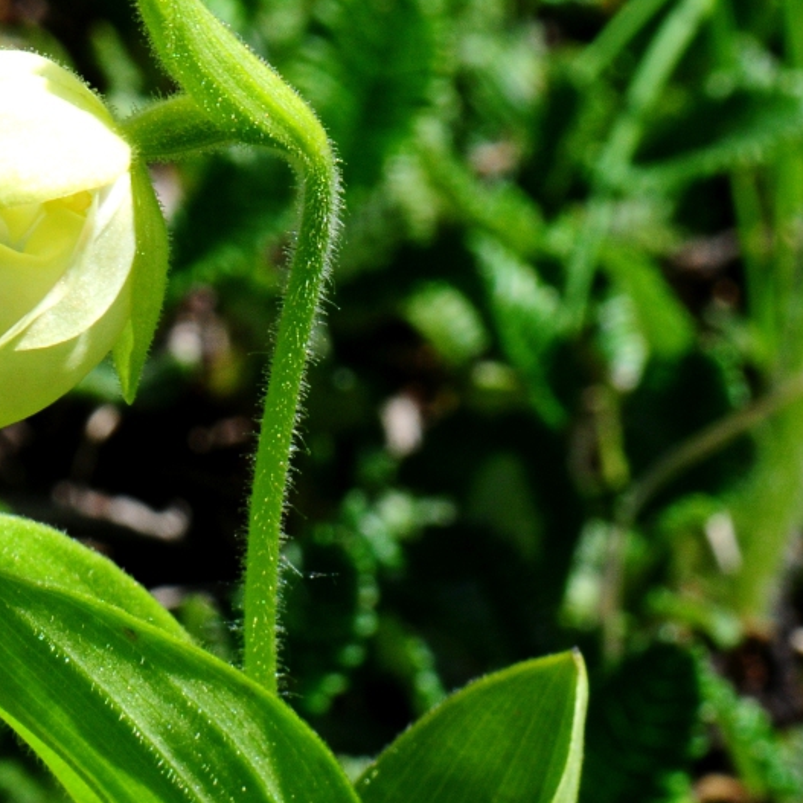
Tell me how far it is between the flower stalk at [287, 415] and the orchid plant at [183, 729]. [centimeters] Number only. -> 2.9
